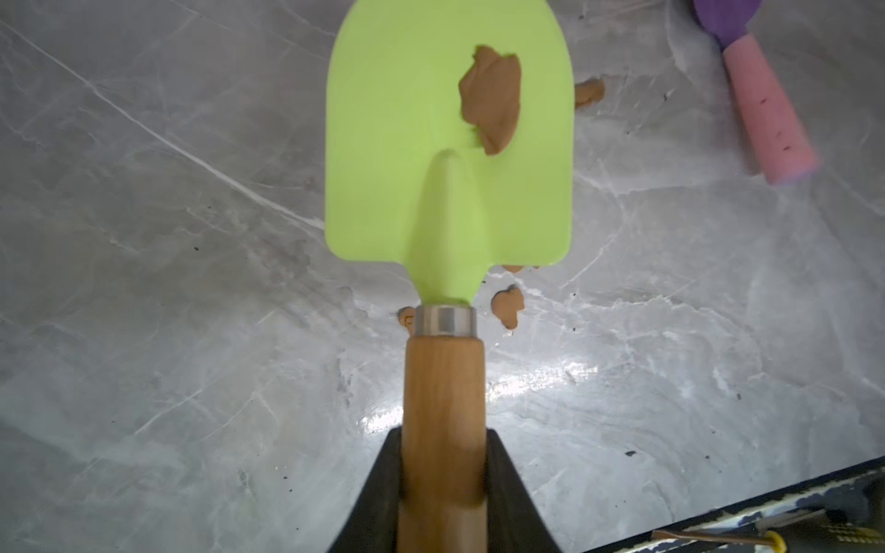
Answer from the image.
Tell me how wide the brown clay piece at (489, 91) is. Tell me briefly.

Best guess: 1.8 cm.

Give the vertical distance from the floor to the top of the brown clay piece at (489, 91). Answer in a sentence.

Its top is 12.2 cm up.

